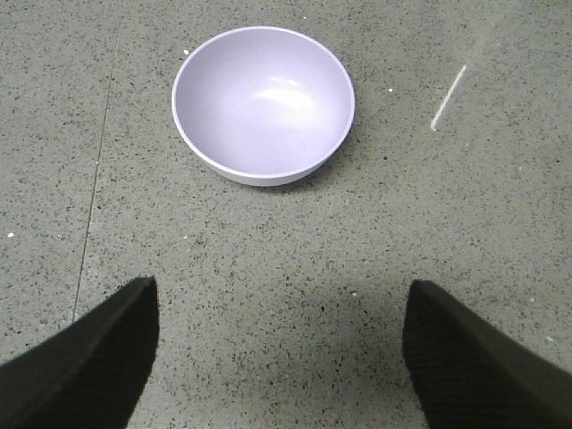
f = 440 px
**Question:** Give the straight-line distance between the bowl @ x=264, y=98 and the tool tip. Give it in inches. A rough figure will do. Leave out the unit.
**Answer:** 11

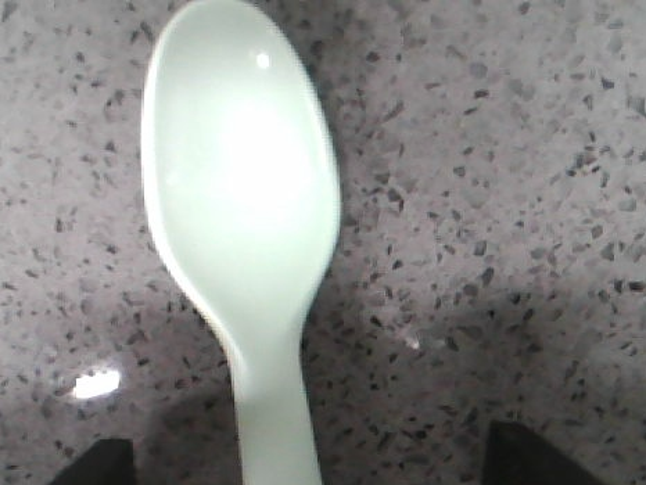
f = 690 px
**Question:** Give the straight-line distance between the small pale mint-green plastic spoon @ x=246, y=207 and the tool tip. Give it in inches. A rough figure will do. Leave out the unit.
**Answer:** 2

